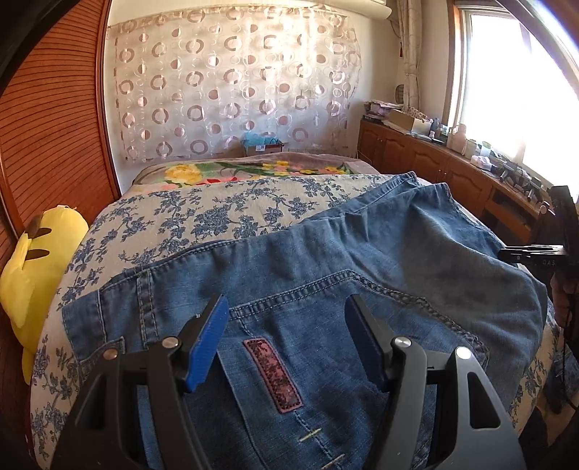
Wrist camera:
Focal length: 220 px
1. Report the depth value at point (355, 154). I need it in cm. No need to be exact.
215cm
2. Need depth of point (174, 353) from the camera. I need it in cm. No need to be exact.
7cm
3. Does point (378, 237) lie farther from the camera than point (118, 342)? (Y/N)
Y
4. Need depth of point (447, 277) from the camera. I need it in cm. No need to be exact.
18cm
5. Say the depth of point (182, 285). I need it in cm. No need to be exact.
13cm
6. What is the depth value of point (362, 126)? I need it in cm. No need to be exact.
197cm
